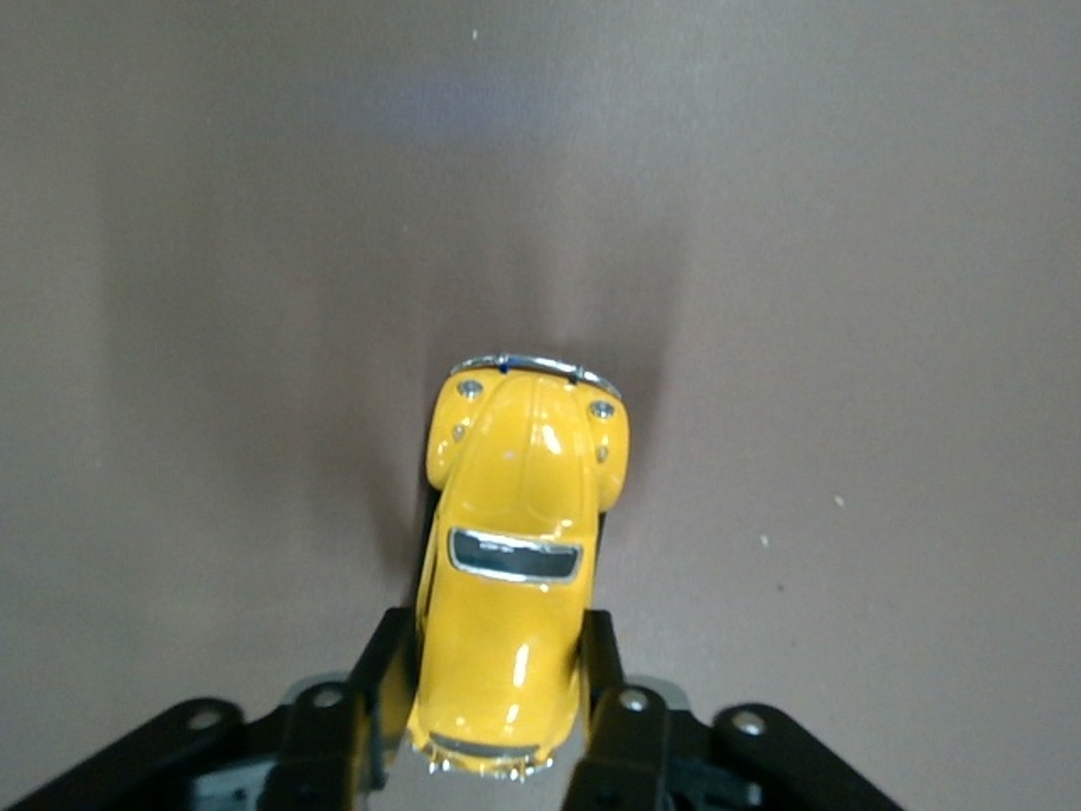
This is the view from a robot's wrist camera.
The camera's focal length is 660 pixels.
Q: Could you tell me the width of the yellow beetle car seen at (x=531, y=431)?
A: 1.5 in.
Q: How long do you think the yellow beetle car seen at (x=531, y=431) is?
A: 3.7 in.
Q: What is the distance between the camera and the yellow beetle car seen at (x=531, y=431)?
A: 5.6 in.
